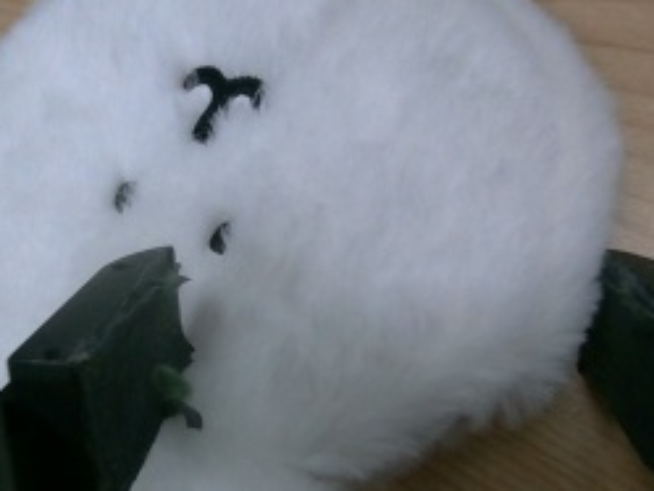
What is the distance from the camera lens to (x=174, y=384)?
0.085 meters

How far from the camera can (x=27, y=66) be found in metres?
0.123

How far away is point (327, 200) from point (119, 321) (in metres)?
0.033

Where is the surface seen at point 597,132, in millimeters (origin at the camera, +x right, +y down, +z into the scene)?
(38, -16, 80)

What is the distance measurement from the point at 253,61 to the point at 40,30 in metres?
0.061

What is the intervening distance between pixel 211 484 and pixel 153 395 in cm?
1.6

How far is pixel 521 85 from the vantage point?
81 millimetres

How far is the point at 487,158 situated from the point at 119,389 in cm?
5.7

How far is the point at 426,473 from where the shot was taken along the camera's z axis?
10.5cm

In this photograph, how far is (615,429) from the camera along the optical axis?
0.320 ft

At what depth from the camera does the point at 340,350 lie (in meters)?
0.078

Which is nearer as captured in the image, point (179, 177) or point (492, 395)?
point (492, 395)

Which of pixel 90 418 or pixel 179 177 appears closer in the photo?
pixel 90 418

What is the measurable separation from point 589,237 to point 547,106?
19mm

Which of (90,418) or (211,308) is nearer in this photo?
(90,418)

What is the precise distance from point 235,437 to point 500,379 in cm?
3.8

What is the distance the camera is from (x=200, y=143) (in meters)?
0.097

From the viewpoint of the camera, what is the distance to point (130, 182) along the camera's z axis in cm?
10.1

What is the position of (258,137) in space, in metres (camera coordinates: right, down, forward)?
(-0.011, -0.017, 0.092)

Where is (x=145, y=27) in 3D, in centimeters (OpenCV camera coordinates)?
(-3.5, -4.2, 11.1)

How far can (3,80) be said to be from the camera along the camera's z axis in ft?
0.404
